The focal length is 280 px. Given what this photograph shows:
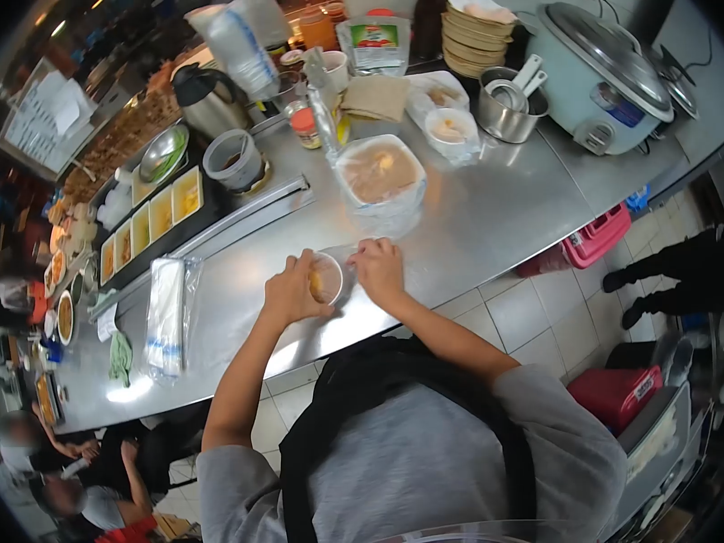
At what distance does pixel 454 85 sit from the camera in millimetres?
545

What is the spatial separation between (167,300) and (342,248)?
461 millimetres

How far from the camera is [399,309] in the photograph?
0.455m

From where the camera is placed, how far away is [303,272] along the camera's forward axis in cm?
46.7

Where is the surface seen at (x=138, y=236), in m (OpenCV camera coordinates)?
(-0.581, -0.091, 0.546)

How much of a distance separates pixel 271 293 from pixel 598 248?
1.098 metres

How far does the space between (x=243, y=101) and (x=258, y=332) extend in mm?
652

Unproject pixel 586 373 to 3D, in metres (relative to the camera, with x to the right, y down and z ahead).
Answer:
(1.411, 0.643, 1.226)

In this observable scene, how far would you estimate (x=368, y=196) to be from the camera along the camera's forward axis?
514mm

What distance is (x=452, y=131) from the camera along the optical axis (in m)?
0.506

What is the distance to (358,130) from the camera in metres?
0.590

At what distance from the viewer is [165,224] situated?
60.6 cm

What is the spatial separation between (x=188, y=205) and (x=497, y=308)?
135.4 cm

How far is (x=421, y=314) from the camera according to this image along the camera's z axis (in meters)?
0.440

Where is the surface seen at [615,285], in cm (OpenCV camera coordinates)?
(174.2, 9.5, 130.6)

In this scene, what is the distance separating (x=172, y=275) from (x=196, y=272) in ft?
0.256

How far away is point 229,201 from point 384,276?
0.412 metres

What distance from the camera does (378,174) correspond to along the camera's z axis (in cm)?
52.0
